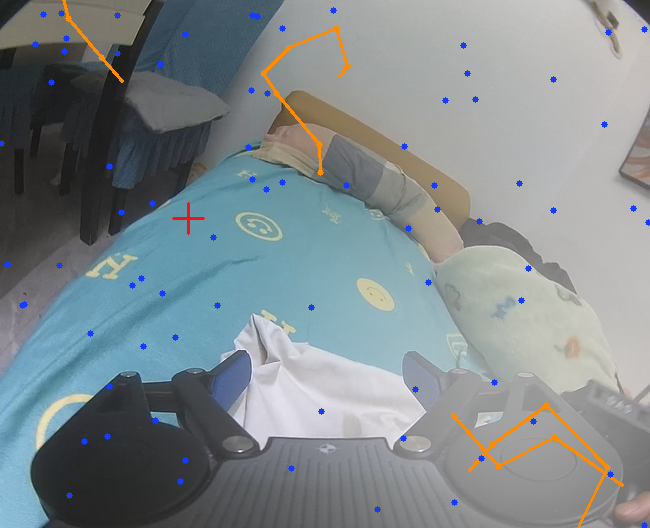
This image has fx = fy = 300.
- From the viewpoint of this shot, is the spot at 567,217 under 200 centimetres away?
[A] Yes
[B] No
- A
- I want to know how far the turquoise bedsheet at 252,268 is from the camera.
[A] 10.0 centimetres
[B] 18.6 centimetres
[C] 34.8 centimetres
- C
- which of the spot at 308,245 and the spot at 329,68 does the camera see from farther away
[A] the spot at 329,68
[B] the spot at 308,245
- A
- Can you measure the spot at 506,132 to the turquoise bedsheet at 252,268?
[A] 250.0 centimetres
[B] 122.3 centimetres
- B
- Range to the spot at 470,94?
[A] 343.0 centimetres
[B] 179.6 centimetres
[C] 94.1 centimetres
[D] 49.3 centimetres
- C
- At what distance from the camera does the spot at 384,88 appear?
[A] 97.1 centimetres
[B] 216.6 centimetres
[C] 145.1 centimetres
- A
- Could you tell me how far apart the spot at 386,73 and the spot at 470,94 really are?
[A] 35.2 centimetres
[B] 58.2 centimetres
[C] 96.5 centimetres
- A
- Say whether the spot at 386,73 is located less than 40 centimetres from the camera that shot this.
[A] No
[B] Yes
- A
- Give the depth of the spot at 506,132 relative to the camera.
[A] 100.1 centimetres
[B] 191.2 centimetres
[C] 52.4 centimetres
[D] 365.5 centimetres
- A
